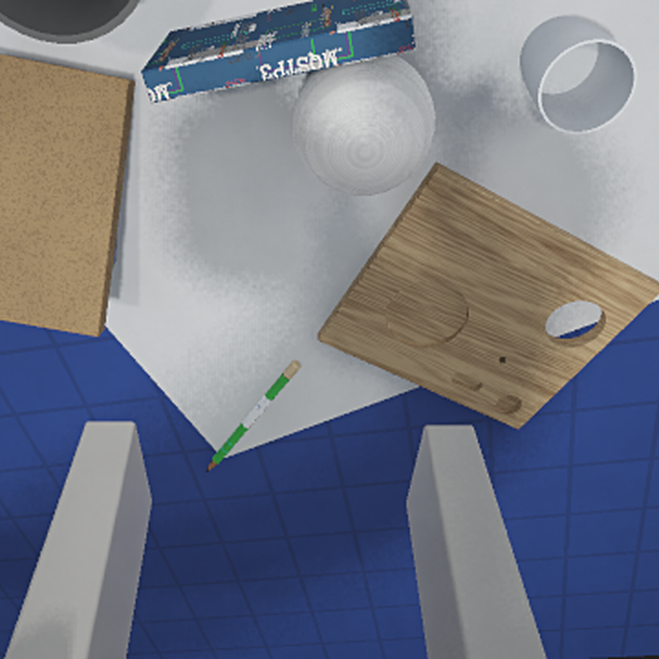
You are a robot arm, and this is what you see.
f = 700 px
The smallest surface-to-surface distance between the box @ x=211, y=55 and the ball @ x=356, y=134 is 0.5 cm.
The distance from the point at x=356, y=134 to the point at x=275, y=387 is 21.3 cm.
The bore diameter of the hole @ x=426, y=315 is 5.0 cm.
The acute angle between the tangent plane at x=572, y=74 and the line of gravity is 89°.
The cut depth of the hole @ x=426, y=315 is 0.4 cm.
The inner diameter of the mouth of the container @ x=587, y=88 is 3.8 cm.
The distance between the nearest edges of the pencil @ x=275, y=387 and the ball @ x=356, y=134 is 14.4 cm.
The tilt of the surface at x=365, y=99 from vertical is 51°.
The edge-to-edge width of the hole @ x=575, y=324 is 3.5 cm.
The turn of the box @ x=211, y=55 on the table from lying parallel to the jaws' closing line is 13°.
